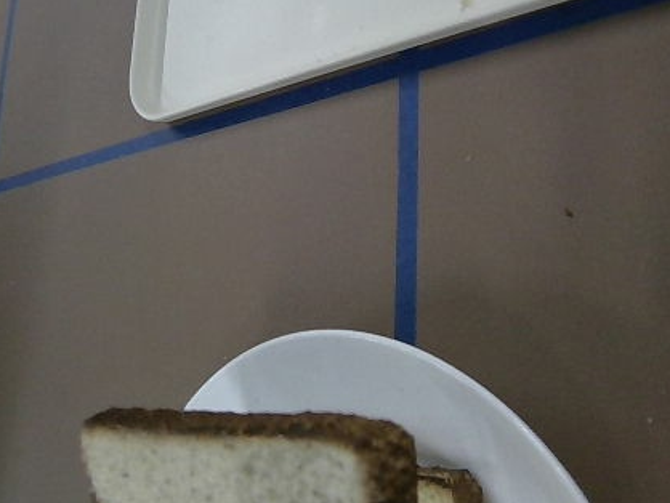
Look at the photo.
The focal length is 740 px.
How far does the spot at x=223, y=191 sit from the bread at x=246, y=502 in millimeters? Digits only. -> 246
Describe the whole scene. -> A brown surface is marked with strips of blue tape. A pale tray with a raised rim sits at the top, and a round white plate is at the bottom. Bread with a brown crust is at the plate, close to the camera.
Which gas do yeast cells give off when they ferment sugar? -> Yeast gives off carbon dioxide when it ferments sugar.
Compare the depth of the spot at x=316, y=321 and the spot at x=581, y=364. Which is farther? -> spot at x=316, y=321
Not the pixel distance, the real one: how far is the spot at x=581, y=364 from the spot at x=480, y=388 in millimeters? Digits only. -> 42
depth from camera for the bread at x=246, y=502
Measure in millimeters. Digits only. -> 156
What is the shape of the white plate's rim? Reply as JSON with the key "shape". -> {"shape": "round"}
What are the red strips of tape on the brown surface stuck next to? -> The tape is blue, not red; it runs beside the tray and plate.
